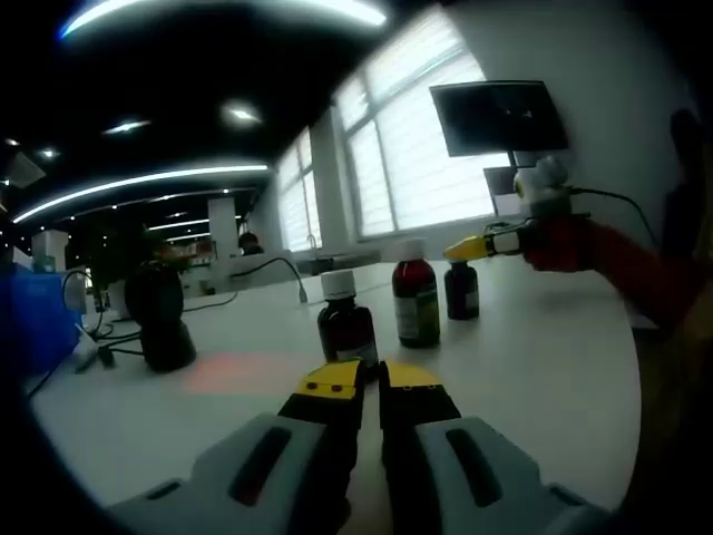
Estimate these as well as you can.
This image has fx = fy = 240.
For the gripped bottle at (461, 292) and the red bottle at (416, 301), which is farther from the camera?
Of the gripped bottle at (461, 292) and the red bottle at (416, 301), the one farther from the camera is the gripped bottle.
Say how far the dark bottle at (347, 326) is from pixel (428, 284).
Pixel (428, 284) lies at a distance from the dark bottle at (347, 326) of about 10.0 centimeters.
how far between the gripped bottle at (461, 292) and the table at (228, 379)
The gripped bottle at (461, 292) and the table at (228, 379) are 29.1 centimeters apart.
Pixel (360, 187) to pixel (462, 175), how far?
As the crow flies, pixel (360, 187) to pixel (462, 175) is 109.9 centimeters.
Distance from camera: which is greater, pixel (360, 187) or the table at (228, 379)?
Of pixel (360, 187) and the table at (228, 379), the one with the larger depth is pixel (360, 187).
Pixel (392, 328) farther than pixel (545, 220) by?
From the viewpoint, pixel (392, 328) is farther than pixel (545, 220) by approximately 8.9 centimeters.
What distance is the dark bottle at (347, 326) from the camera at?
The z-distance from the camera to the dark bottle at (347, 326) is 18.2 centimeters.
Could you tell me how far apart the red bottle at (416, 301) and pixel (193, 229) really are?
The real-world distance between the red bottle at (416, 301) and pixel (193, 229) is approximately 550.0 centimeters.
